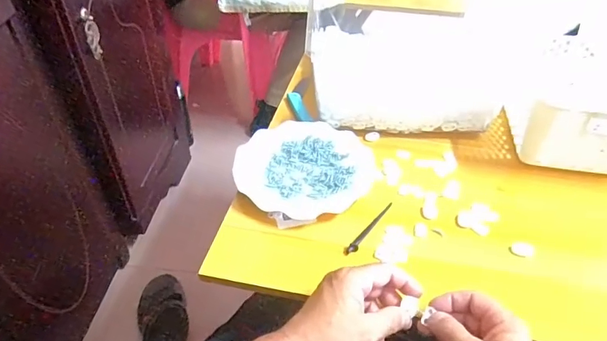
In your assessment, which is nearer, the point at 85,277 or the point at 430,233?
the point at 430,233

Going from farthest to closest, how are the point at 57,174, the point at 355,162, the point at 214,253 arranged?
the point at 57,174
the point at 355,162
the point at 214,253

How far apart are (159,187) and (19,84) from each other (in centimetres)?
49.8

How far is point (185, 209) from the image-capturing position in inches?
45.70

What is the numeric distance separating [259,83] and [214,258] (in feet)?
3.234

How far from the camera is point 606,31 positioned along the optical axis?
1829 millimetres

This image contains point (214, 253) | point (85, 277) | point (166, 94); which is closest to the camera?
point (214, 253)

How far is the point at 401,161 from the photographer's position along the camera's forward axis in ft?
2.043

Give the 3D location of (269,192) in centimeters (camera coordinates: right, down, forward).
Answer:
(-4.4, 2.8, 56.7)

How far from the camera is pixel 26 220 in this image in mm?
728

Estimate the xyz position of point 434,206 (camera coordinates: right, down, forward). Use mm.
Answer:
(168, 46, 560)

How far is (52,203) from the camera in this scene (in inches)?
30.76

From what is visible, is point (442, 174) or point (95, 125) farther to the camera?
point (95, 125)

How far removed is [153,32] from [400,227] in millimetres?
795

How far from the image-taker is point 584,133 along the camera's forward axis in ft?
1.847

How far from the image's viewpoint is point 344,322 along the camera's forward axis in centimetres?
37.4

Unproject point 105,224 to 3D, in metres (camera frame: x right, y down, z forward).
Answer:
(-0.422, 0.116, 0.934)

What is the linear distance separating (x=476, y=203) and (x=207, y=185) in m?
0.915

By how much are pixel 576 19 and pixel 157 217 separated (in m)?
1.932

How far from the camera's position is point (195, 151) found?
1475 mm

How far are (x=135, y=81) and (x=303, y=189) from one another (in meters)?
0.587

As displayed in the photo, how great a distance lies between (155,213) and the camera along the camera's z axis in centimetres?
112.5

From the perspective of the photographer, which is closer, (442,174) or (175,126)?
(442,174)
